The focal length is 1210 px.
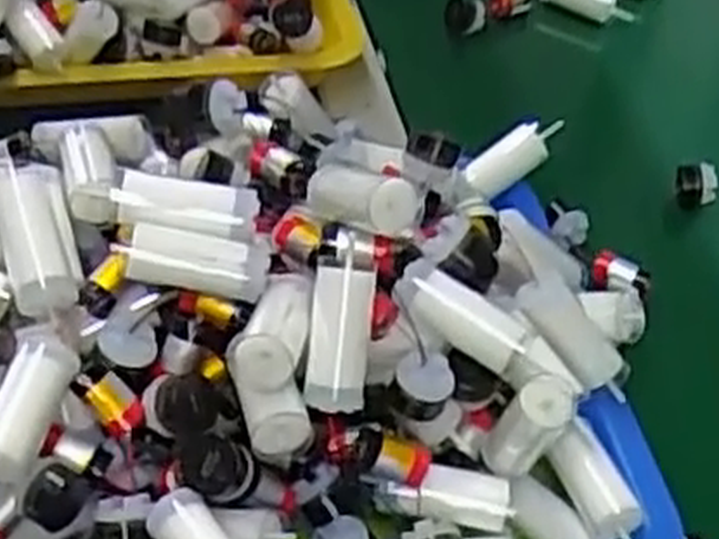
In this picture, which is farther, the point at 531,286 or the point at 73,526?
the point at 531,286

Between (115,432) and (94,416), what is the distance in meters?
0.011

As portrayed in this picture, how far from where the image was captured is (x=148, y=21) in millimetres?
668

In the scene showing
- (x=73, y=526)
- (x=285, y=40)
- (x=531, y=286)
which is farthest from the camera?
(x=285, y=40)

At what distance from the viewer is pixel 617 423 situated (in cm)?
48.8

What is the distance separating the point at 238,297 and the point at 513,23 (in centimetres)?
44.3

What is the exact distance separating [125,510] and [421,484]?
0.106 meters

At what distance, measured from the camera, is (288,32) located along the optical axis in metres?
0.661

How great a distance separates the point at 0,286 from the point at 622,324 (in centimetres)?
24.3

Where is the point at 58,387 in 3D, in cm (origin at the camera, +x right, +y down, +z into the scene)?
(-10.4, 4.1, 41.3)

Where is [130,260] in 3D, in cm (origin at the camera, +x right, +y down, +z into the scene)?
(-8.0, -0.3, 42.1)

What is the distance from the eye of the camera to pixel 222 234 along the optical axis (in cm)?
42.7

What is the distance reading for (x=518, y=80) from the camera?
2.835 ft

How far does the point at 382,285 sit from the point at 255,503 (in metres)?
0.089

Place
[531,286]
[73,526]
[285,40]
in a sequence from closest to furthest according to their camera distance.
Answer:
[73,526] < [531,286] < [285,40]

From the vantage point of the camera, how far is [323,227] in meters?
0.436

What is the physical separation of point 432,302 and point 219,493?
0.100 meters

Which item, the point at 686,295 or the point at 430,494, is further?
the point at 686,295

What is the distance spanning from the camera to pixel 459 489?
44.3 centimetres

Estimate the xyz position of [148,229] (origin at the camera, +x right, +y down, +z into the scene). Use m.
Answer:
(-0.074, -0.014, 0.426)

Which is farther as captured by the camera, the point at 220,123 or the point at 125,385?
the point at 220,123

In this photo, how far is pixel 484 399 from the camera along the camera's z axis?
44.9 cm

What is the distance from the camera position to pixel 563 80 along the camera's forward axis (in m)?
0.894
